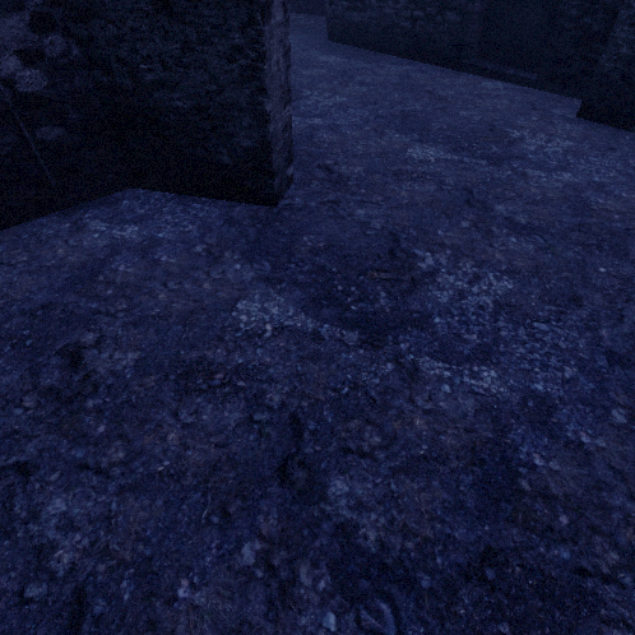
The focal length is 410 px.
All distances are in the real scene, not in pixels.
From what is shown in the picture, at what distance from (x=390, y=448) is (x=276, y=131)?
295cm

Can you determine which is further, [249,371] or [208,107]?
[208,107]

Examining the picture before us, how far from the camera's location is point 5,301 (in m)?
3.16

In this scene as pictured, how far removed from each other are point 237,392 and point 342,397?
2.14 ft

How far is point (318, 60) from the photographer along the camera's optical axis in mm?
8255

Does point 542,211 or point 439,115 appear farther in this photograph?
point 439,115

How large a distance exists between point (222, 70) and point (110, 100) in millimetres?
1207

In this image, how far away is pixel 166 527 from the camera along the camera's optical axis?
1.98 metres

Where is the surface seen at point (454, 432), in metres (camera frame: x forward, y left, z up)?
(2.32, -0.79, -0.67)

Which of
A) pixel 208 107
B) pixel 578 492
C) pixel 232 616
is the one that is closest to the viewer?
pixel 232 616

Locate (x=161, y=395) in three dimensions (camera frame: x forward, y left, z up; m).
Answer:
(2.53, 0.96, -0.49)

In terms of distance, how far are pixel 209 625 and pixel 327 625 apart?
19.4 inches

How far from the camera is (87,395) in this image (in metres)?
2.53

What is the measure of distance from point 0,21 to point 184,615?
421 centimetres

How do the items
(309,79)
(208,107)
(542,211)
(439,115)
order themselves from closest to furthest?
(208,107)
(542,211)
(439,115)
(309,79)

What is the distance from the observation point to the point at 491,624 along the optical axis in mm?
1678

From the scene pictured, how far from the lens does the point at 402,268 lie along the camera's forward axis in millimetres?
3425

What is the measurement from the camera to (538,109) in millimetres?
6225

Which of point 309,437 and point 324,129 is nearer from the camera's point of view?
point 309,437

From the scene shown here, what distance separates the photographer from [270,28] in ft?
10.6

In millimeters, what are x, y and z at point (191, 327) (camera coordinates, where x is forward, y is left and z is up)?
(2951, 900, -73)

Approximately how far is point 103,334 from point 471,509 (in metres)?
2.59

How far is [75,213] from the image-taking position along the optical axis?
4.08m
